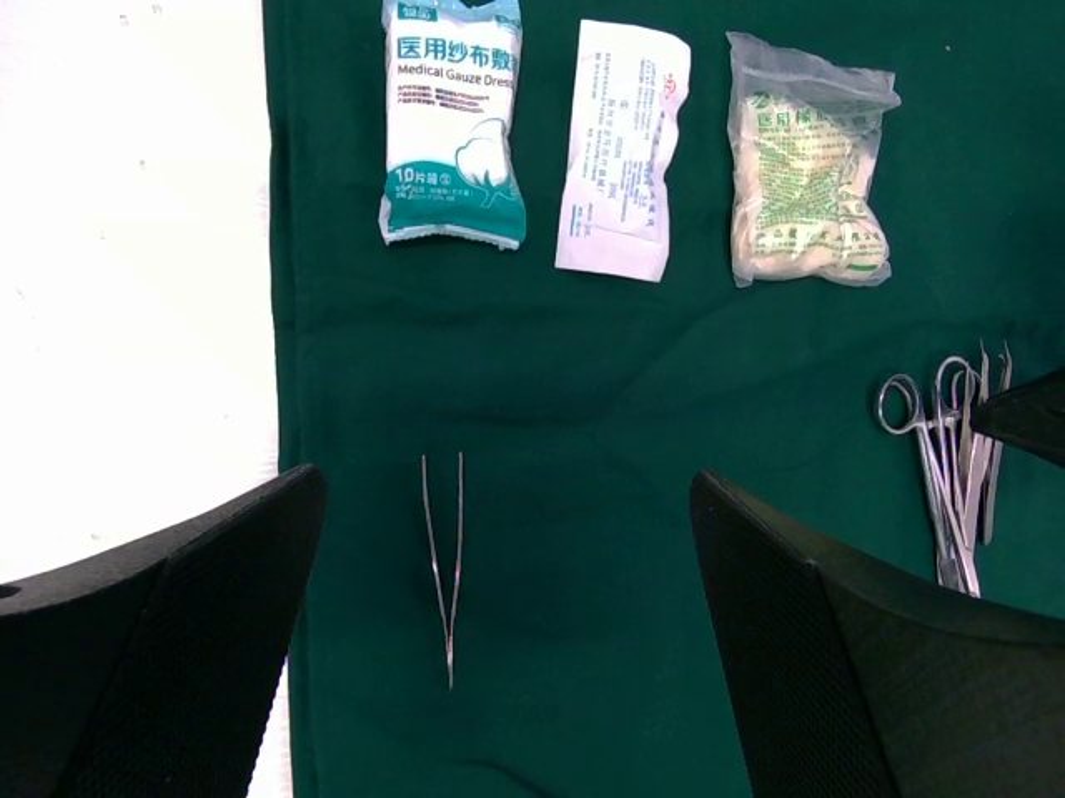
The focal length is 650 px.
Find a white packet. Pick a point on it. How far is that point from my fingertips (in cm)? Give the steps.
Where the fingertips would meet: at (504, 480), depth ~ 14.9 cm
White packet: at (629, 87), depth ~ 29.5 cm
Forward = object depth - fingertip depth = 29.5 - 14.9 = 14.6 cm
Right of the fingertips ~ 5.1 cm
Down from the fingertips ~ -16.2 cm
Distance = sqrt(forward**2 + right**2 + down**2) = sqrt(14.6**2 + 5.1**2 + (-16.2)**2) = 22.4 cm
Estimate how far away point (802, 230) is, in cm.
30.5
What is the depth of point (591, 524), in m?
0.301
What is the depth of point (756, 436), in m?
0.324
